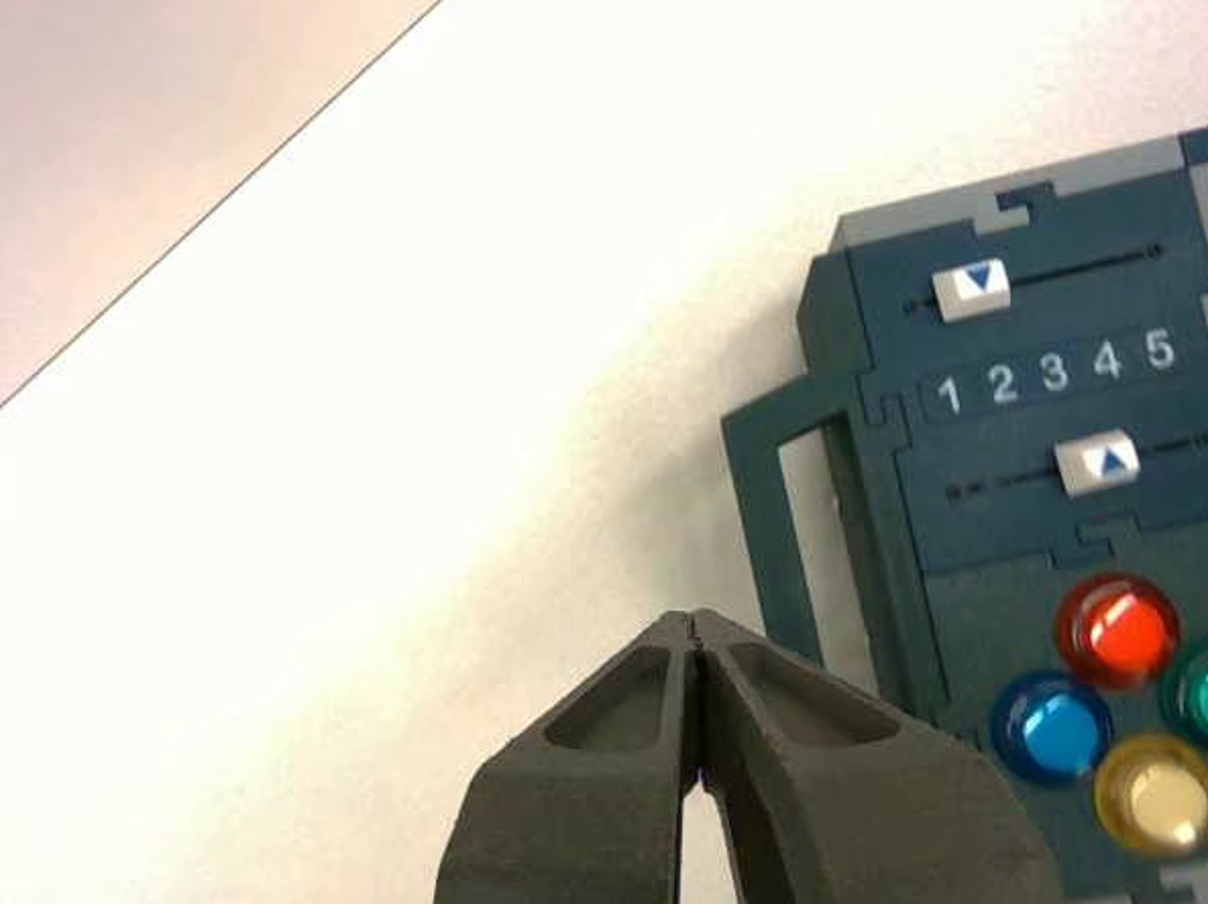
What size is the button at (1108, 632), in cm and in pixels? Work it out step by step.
True size ≈ 3.4 cm
Edge pixels: (1056, 632), (1180, 632)
Size in pixels = 1180 − 1056 = 124 px
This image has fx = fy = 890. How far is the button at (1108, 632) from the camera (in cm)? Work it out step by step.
Depth = focal length × true size ÷ size in pixels = 890 × 3.4 ÷ 124 = 24.4 cm
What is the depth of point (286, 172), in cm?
37.8
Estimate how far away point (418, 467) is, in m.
0.37
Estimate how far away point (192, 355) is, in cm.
38.4
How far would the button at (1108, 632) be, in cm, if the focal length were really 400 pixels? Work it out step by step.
Depth = focal length × true size ÷ size in pixels = 400 × 3.4 ÷ 124 = 11.0 cm
